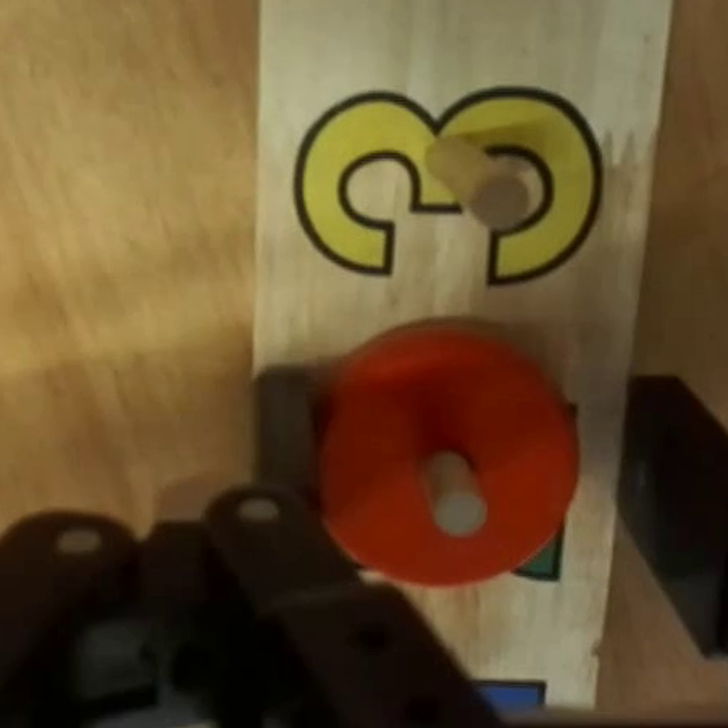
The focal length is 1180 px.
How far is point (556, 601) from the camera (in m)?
0.18
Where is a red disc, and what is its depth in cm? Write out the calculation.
Location: (441, 389)
Opposite edges: (449, 326), (449, 585)
Size in the image = 585 − 326 = 259 px
True size ≈ 3.6 cm
Depth = focal length × true size ÷ size in the image = 1180 × 3.6 ÷ 259 = 16.4 cm
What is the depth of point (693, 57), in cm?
16.6
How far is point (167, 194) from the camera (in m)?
0.17
